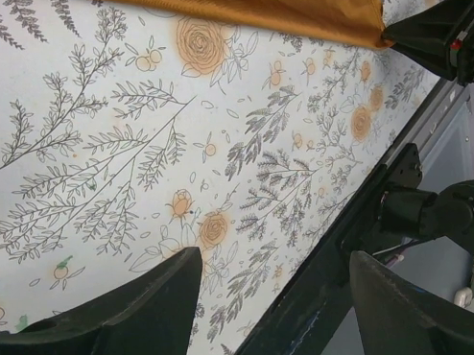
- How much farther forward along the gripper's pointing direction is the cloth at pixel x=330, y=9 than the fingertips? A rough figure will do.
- 29 centimetres more.
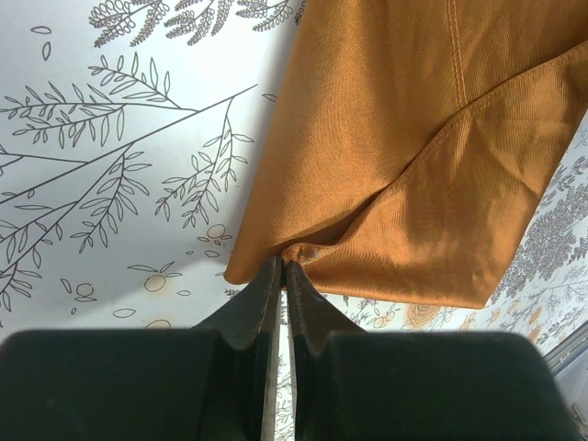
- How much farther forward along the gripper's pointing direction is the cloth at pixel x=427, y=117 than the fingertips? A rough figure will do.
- 8 centimetres more.
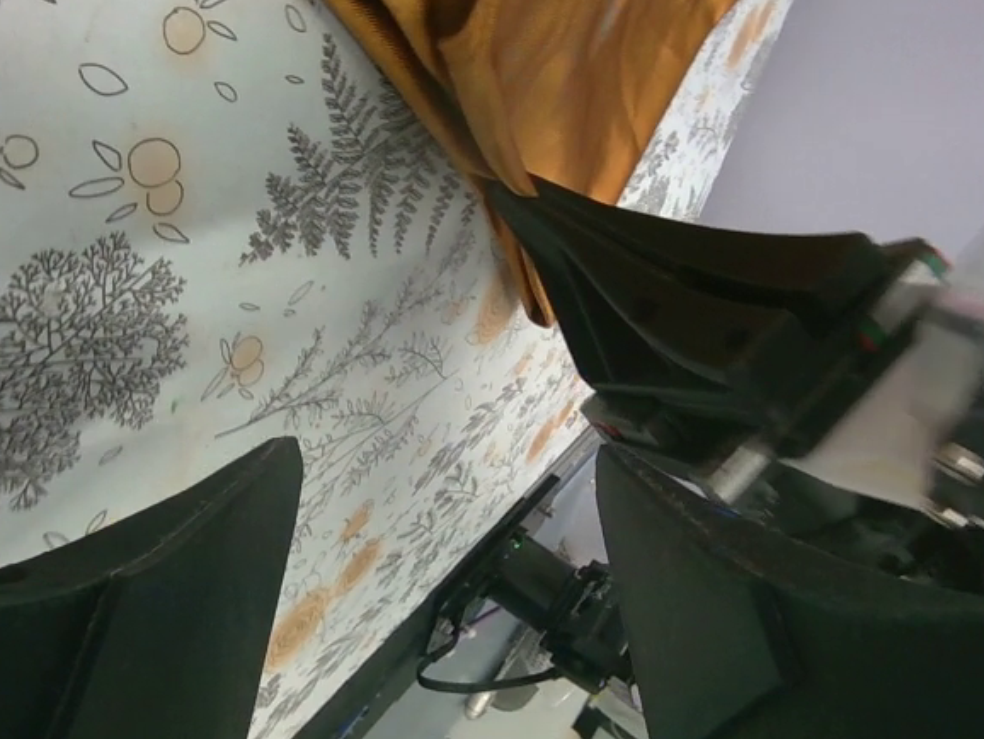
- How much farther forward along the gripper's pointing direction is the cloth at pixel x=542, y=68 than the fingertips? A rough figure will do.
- 14 centimetres more.
